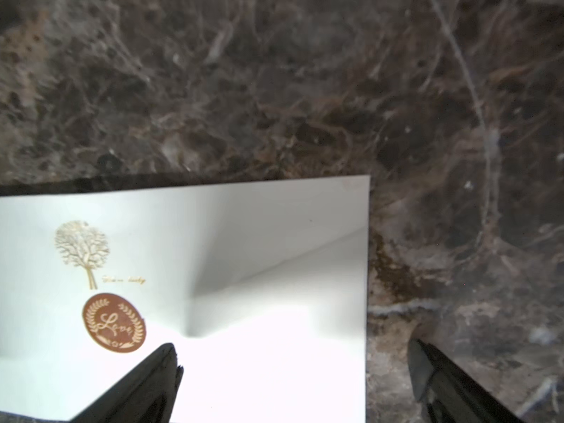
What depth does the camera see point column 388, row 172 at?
8.1 cm
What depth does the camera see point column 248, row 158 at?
8.8 cm
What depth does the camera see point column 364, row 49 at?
7.5 cm
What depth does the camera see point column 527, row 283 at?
8.1 cm
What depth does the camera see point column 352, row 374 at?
10.1 cm
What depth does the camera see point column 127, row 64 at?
8.8 cm
